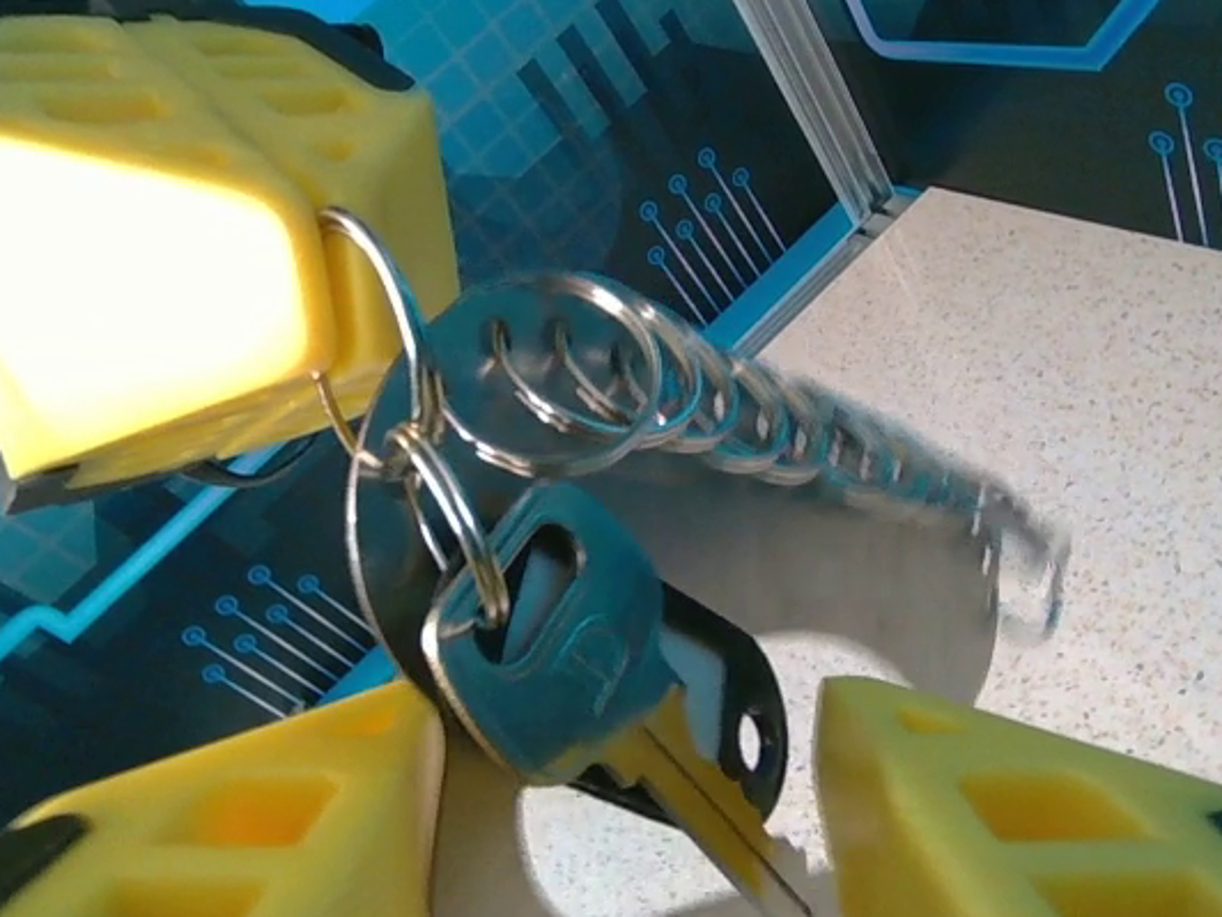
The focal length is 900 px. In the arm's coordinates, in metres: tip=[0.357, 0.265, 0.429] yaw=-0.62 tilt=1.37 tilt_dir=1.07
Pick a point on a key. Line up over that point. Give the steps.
Key: pixel (566, 656)
Going straight down, the gripper lands at: (639, 720)
Offset right in the image ≈ -0.002 m
Offset up in the image ≈ 0.002 m
Image right, in the arm's axes = (cos(yaw), sin(yaw)) = (cos(-0.62), sin(-0.62)) = (0.814, -0.581)
Image up, in the arm's axes = (-sin(yaw), cos(yaw)) = (0.581, 0.814)
Move = offset right × image right + offset up × image up = -0.002 × (0.814, -0.581) + 0.002 × (0.581, 0.814) = (0.000, 0.003) m
New position = tip + move = (0.357, 0.265) + (0.000, 0.003) = (0.357, 0.268) m
Distance to move = √(0.000² + 0.003²) = 0.003 m
Already lined up (within 0.02 m)? 0.003 < 0.02, so yes
